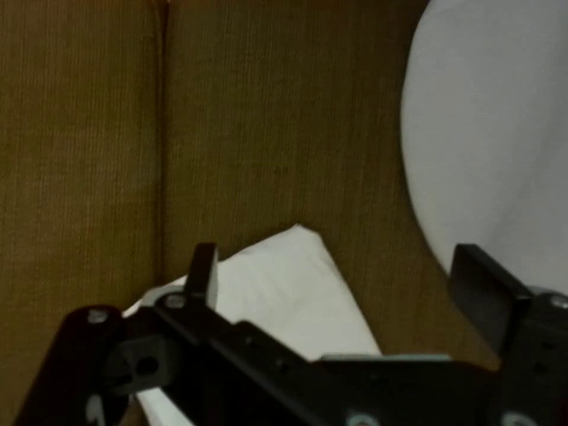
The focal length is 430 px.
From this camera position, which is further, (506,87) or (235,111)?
(235,111)

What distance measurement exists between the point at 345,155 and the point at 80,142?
10.95 inches

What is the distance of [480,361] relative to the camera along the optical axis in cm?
48.4

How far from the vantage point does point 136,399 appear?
430 millimetres

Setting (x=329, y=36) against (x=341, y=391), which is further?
(x=329, y=36)

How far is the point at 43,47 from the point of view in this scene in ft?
1.42

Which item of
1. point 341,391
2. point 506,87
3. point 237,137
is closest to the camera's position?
point 341,391

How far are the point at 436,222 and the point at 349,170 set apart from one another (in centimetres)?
10.4

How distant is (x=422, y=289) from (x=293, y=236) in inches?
6.07

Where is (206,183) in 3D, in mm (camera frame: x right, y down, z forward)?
(-83, -31, 457)

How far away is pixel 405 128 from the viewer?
0.46 m

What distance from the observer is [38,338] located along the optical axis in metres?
0.42

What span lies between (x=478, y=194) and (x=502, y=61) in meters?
0.12

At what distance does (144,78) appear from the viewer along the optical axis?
45.3cm

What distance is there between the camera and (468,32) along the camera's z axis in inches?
16.45

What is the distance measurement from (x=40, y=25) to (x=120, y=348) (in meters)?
0.46

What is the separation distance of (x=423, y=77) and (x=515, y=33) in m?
0.08

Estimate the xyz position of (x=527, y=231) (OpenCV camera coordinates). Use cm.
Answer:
(21.5, 1.7, 40.4)

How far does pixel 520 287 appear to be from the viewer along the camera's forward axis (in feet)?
0.43

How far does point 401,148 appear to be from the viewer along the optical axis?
480 millimetres

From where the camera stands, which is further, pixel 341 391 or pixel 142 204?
pixel 142 204

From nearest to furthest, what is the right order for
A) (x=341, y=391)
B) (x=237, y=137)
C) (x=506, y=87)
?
(x=341, y=391) → (x=506, y=87) → (x=237, y=137)

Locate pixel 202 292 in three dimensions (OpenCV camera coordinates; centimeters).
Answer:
(-2.4, 2.3, 12.4)
